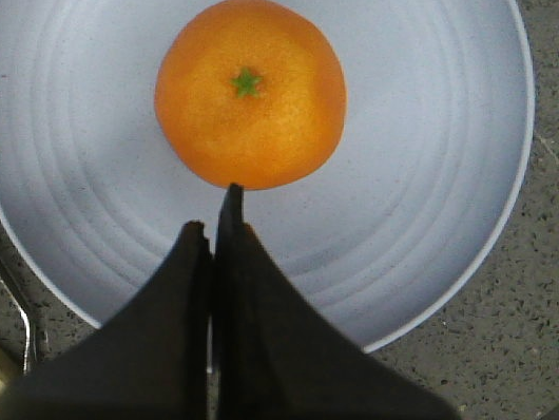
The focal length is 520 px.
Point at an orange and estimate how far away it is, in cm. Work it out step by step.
Location: (250, 98)
Endpoints: (155, 92), (345, 92)
Span in the image = 345 - 155 = 190 px
Real span ≈ 7.0 cm
Distance from the camera = focal length × real span / span in the image = 520 × 7.0 / 190 = 19.2 cm
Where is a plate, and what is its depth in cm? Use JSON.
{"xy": [377, 235], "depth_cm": 23.5}
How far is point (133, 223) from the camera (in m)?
0.23
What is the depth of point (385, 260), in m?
0.23
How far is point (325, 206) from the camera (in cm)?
23.5
